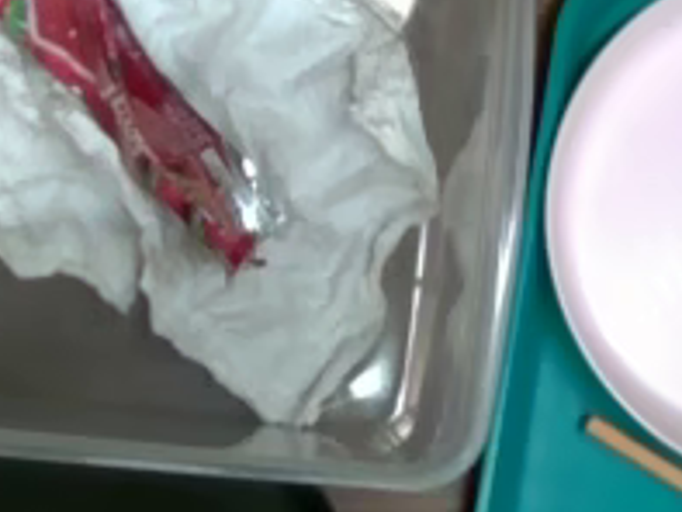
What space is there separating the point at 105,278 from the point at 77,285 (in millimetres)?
16

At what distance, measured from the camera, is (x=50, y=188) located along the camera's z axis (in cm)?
37.4

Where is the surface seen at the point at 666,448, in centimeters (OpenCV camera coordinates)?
(11.6, 6.9, 40.1)

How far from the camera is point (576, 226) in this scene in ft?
1.32

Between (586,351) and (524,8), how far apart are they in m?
0.13

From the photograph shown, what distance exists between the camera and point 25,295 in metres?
0.40

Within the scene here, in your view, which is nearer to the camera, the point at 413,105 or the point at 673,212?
the point at 413,105

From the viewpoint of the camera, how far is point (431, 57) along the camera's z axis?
1.283 feet

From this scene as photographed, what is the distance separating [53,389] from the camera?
0.39 meters

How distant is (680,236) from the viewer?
409mm

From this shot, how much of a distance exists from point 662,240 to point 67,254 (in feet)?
0.69

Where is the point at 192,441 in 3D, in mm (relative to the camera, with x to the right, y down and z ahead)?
(-49, 61, 366)

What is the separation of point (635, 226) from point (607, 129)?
0.04 m

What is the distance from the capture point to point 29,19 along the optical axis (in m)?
0.36

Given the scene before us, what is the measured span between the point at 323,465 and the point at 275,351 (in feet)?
0.20

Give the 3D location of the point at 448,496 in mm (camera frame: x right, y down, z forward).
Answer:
(38, 86, 398)

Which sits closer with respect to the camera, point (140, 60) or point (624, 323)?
point (140, 60)

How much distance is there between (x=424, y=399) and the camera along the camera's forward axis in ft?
1.30

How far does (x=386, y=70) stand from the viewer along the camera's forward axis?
0.39 m

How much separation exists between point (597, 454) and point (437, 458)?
0.338ft
